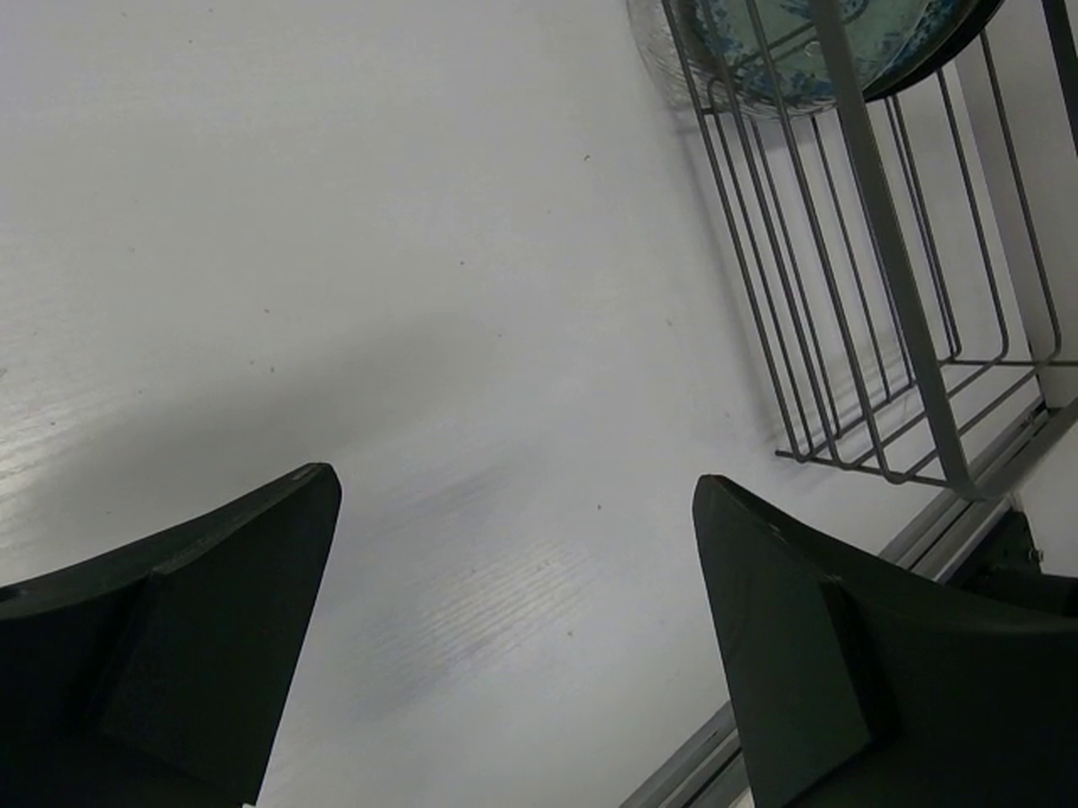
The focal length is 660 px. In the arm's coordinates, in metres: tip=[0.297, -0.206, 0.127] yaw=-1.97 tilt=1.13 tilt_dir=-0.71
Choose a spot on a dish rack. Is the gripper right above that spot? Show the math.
Dish rack: at (873, 332)
Where the gripper would land: (351, 493)
Error right in the picture ≈ 0.344 m
Error up in the picture ≈ 0.116 m
Picture right, in the arm's axes = (cos(yaw), sin(yaw)) = (cos(-1.97), sin(-1.97)) = (-0.389, -0.921)
Picture up, in the arm's axes = (-sin(yaw), cos(yaw)) = (0.921, -0.389)
Move = error right × picture right + error up × picture up = 0.344 × (-0.389, -0.921) + 0.116 × (0.921, -0.389) = (-0.027, -0.362) m
New position = tip + move = (0.297, -0.206) + (-0.027, -0.362) = (0.270, -0.568) m
Length of the move = √((-0.027)² + (-0.362)²) = 0.363 m
Lined up (within 0.02 m)? 0.363 ≥ 0.02, so no
